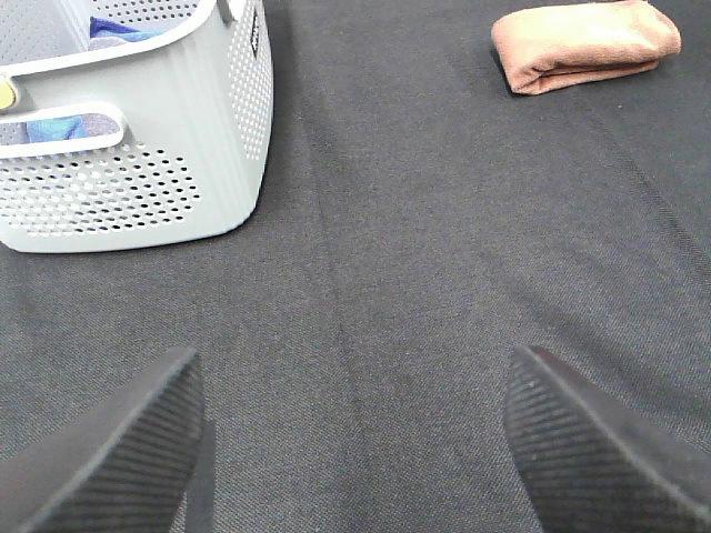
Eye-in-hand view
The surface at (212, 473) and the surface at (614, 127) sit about 0.453 metres from each other.
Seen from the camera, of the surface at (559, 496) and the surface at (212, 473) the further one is the surface at (212, 473).
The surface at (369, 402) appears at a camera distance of 0.367 metres.
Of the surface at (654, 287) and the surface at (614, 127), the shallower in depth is the surface at (654, 287).
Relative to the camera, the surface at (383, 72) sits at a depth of 0.607 metres.
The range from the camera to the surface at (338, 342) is 0.397 metres.
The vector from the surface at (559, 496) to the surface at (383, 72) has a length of 0.561 metres.
